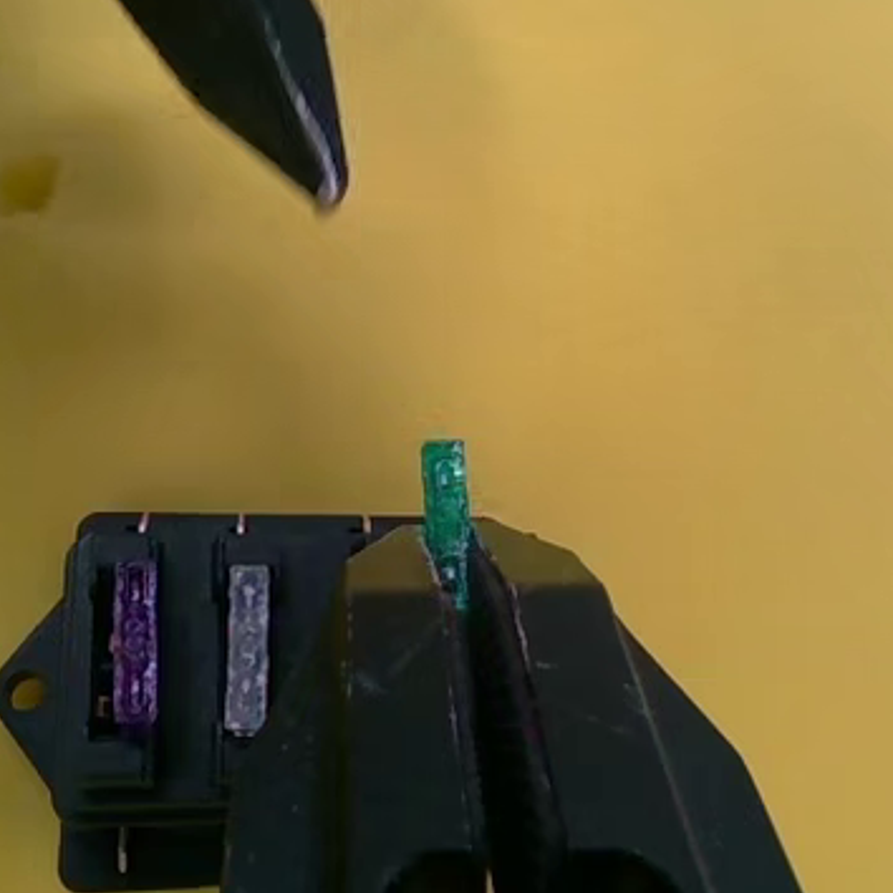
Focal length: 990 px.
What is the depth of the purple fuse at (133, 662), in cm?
12.9
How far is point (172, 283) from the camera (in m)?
0.166
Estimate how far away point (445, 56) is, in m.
0.195
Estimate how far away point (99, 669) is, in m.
0.129
